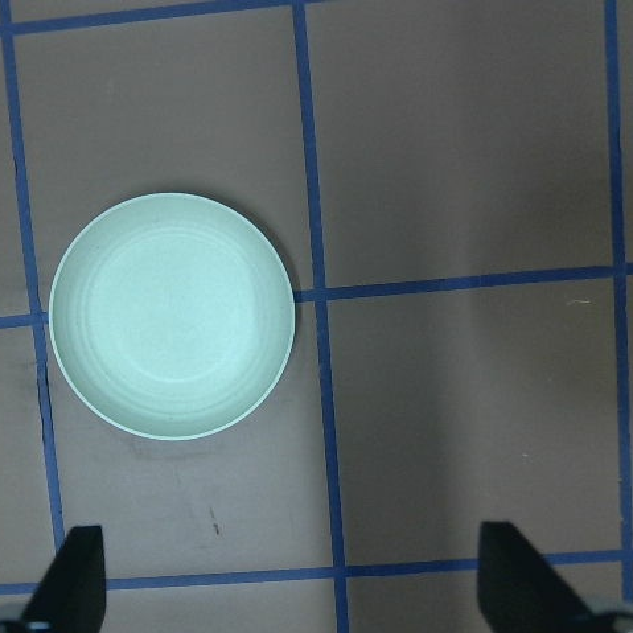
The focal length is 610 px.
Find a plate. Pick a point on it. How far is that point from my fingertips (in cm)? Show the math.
Where the fingertips would meet: pixel (287, 538), depth ≈ 16.0 cm
Plate: pixel (173, 309), depth ≈ 51.5 cm
Ahead = object depth - fingertip depth = 51.5 - 16.0 = 35.5 cm
Right of the fingertips ≈ -7.0 cm
Down from the fingertips ≈ -6.4 cm
Straight-line distance = √(ahead² + right² + down²) = √(35.5² + (-7.0)² + (-6.4)²) = 36.7 cm
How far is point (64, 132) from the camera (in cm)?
51.2
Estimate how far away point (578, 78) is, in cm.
48.8
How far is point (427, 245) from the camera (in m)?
0.503
